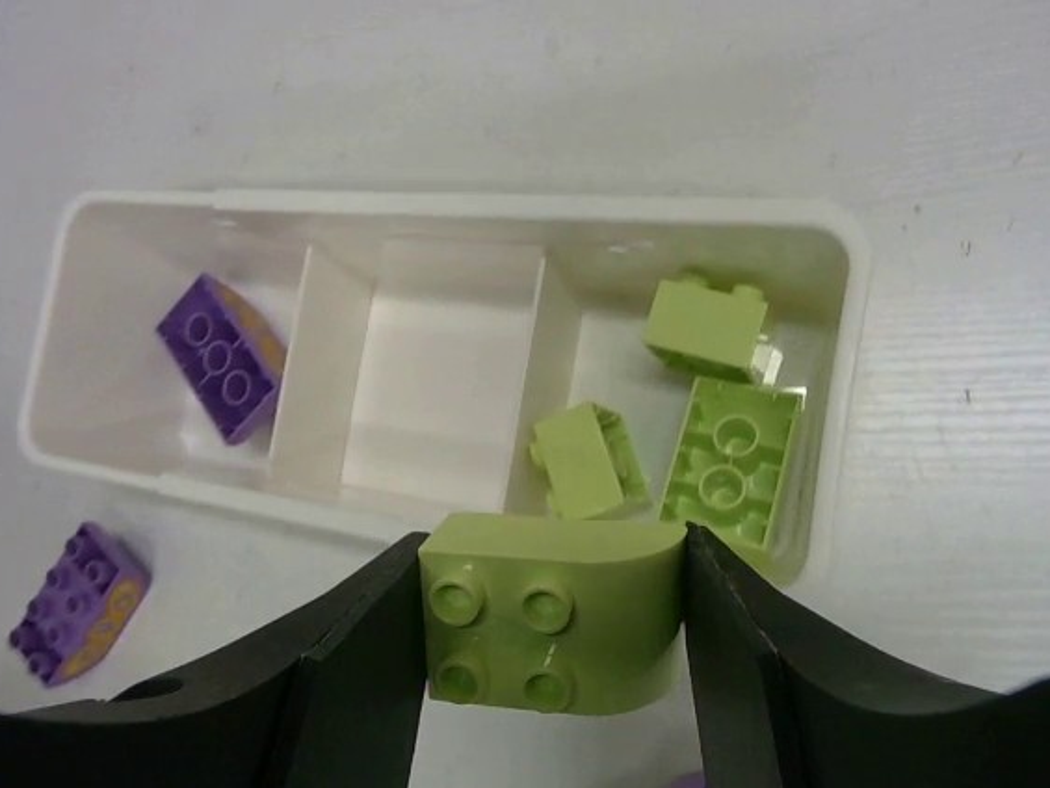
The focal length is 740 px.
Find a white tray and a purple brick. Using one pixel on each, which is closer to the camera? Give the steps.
White tray: at (454, 205), depth: about 20.3 cm
Purple brick: at (220, 359), depth: about 27.8 cm
Depths: 20.3 < 27.8
Closer to the camera: white tray
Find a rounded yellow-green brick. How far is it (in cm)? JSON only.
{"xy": [547, 625], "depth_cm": 12.3}
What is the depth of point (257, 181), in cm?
31.1
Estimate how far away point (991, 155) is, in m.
0.217
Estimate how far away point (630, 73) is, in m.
0.258
